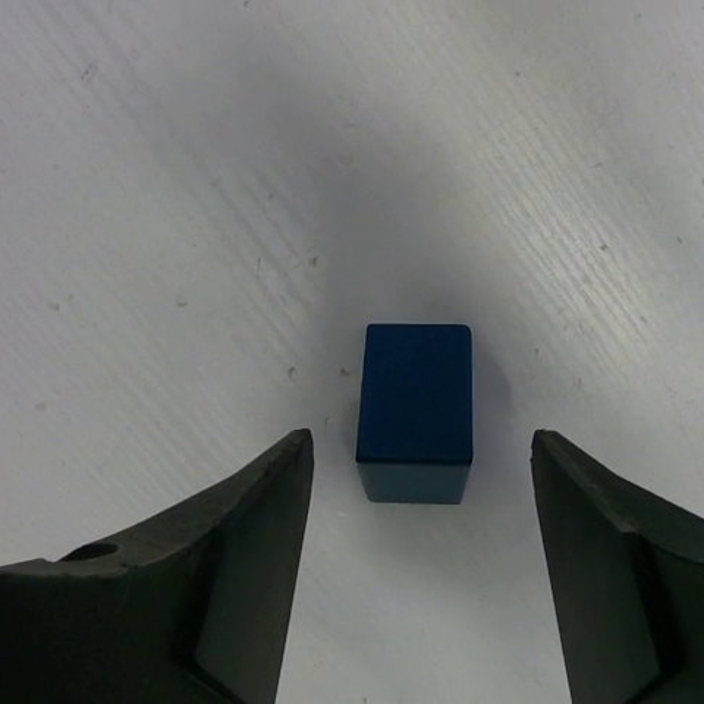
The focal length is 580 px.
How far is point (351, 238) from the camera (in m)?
0.14
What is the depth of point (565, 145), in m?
0.14
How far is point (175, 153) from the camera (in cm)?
13.9
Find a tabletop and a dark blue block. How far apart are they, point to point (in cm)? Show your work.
Tabletop: pixel (684, 220), depth ≈ 14.3 cm
Dark blue block: pixel (417, 392), depth ≈ 14.4 cm
Offset in the image plane ≈ 7.9 cm
Depth offset = 14.4 - 14.3 = 0.1 cm
Straight-line distance = √(offset in the image plane² + depth offset²) = √(7.9² + 0.1²) = 7.9 cm
